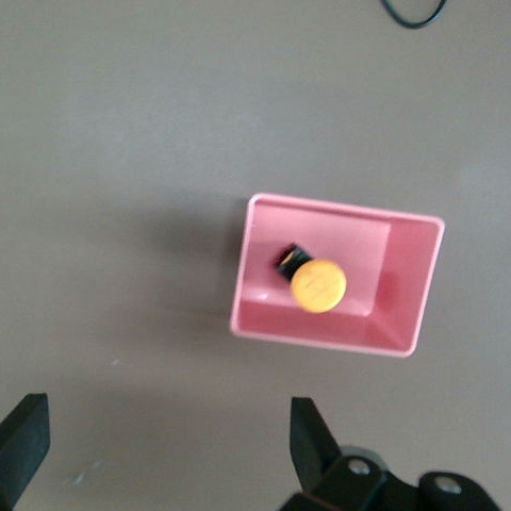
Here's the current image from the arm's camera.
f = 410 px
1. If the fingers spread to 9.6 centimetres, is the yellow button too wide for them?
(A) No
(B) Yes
A
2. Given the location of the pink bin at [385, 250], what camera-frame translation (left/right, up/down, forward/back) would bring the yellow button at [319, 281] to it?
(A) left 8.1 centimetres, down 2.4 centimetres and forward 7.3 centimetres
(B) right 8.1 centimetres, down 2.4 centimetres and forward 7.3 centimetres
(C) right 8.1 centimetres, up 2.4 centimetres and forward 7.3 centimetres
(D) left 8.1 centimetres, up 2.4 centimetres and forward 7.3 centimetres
C
